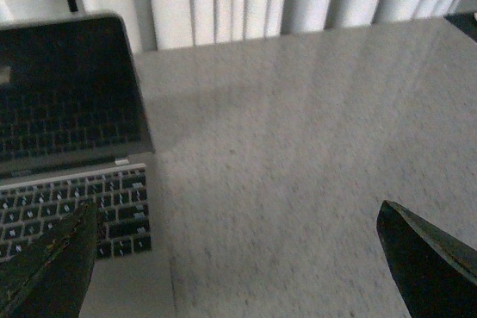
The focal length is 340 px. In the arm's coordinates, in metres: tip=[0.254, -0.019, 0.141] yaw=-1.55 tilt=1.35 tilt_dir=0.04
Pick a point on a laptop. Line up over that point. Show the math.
Laptop: at (29, 140)
Spot straight below the gripper: below the picture
Error right in the picture ≈ -0.195 m
Error up in the picture ≈ 0.190 m
Picture right, in the arm's axes = (cos(yaw), sin(yaw)) = (cos(-1.55), sin(-1.55)) = (0.021, -1.000)
Picture up, in the arm's axes = (-sin(yaw), cos(yaw)) = (1.000, 0.021)
Move = error right · picture right + error up · picture up = -0.195 · (0.021, -1.000) + 0.190 · (1.000, 0.021) = (0.186, 0.199) m
Target = tip + move = (0.254, -0.019) + (0.186, 0.199) = (0.440, 0.180) m
Length of the move = √(0.186² + 0.199²) = 0.272 m
Lined up before the move (within 0.02 m)? 0.272 ≥ 0.02, so no
